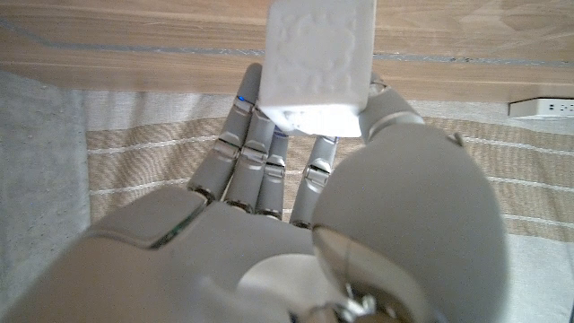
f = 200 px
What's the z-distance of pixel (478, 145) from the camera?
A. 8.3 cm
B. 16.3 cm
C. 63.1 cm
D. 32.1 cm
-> C. 63.1 cm
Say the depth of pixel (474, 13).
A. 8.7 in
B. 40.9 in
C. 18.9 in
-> A. 8.7 in
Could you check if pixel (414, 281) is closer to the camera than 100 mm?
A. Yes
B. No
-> A. Yes
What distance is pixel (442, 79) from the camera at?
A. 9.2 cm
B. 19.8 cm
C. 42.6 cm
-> C. 42.6 cm
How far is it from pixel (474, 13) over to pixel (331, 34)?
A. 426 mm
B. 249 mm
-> B. 249 mm
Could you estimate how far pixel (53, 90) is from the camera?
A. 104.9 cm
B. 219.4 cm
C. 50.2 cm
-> C. 50.2 cm
